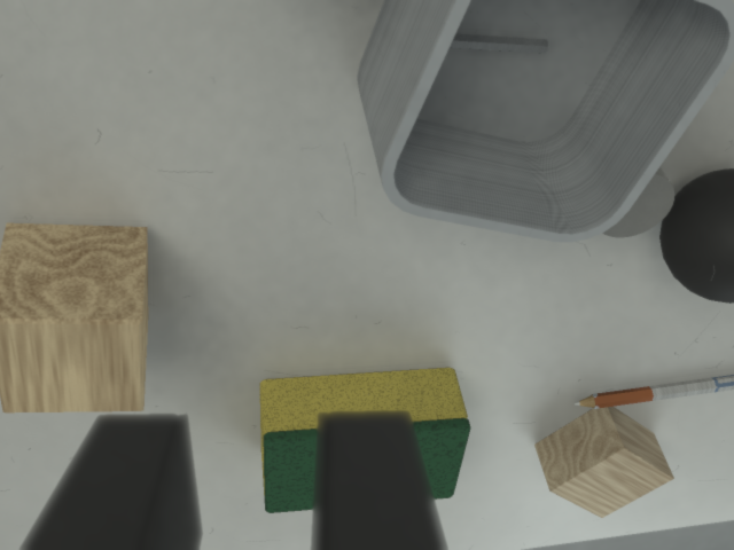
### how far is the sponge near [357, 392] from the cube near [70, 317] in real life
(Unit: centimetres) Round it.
My estimate is 16cm.

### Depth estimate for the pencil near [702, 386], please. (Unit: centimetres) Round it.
About 49cm from the camera.

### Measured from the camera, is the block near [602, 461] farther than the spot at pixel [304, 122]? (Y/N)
Y

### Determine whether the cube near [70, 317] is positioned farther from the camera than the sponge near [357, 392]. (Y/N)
N

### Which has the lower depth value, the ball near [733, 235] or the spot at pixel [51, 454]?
Should be the ball near [733, 235].

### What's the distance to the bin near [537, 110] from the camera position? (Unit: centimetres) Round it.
Approximately 35cm.

